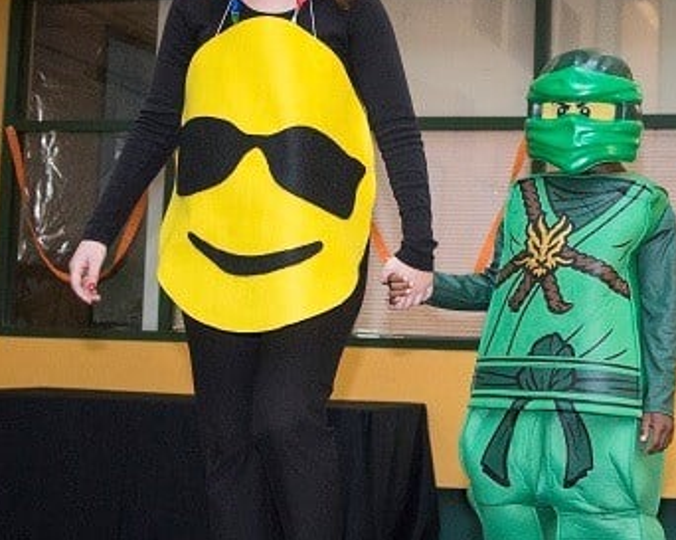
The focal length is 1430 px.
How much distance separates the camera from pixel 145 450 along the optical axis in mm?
4966

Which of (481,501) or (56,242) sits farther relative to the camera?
(56,242)

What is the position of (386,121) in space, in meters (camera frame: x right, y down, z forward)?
(0.08, -0.26, 2.48)

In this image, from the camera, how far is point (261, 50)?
2400 mm

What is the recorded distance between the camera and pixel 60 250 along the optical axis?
6.35 metres

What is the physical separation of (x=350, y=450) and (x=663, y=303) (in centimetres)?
219

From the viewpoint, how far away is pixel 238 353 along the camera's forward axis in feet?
7.89

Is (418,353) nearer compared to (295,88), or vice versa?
(295,88)

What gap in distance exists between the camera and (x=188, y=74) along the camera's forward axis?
251 cm

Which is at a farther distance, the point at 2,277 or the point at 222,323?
the point at 2,277

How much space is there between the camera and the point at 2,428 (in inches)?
205

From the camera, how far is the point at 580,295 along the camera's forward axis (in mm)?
2622

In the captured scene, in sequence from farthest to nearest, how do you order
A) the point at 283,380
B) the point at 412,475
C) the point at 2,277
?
the point at 2,277 > the point at 412,475 > the point at 283,380

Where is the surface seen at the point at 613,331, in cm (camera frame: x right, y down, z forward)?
(51, 11, 260)

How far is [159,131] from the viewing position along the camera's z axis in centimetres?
257

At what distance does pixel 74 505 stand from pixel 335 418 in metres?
1.03

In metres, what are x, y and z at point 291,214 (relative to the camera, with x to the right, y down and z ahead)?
(-0.08, -0.09, 2.38)

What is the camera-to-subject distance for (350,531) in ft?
15.4

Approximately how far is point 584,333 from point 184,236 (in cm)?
75

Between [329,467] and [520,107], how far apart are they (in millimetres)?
3559

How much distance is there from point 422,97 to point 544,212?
10.6 ft

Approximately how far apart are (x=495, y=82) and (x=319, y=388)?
3.60 m

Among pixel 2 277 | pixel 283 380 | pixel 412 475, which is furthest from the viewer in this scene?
pixel 2 277
